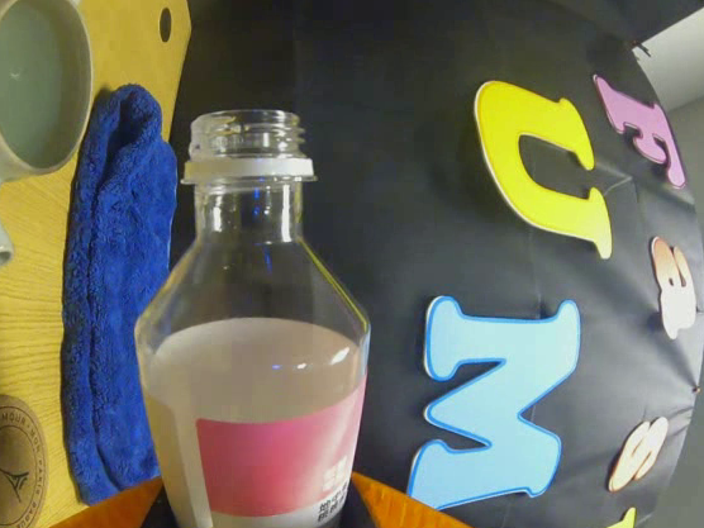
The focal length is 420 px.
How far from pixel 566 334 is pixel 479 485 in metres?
0.276

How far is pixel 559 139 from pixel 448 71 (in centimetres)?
23.1

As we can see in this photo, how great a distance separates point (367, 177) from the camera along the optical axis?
0.508 meters

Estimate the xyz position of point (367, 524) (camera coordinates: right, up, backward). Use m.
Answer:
(0.010, -0.083, -0.095)

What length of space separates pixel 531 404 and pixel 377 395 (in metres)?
0.247

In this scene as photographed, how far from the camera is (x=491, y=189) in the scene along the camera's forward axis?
1.810 feet

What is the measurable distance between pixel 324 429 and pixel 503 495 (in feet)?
1.927

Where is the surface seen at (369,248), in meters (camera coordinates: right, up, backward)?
(0.021, 0.021, -0.488)

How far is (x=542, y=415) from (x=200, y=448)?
1.943ft

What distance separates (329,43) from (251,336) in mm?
597

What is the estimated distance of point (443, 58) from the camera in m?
0.569

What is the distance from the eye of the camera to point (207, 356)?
0.239 ft

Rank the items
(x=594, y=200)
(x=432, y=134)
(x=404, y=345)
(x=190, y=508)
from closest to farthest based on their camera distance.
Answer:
(x=190, y=508) → (x=404, y=345) → (x=432, y=134) → (x=594, y=200)

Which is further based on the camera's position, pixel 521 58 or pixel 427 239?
pixel 521 58

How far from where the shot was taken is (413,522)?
0.095 meters

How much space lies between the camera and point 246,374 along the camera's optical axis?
0.073 m

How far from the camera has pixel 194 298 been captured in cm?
8.1

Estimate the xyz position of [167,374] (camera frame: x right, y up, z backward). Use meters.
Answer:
(-0.037, -0.025, -0.073)

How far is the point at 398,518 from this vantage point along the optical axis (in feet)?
0.319

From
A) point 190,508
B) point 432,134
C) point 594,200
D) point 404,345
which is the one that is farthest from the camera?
point 594,200

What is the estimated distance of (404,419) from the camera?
1.512 ft

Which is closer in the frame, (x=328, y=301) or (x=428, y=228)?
(x=328, y=301)
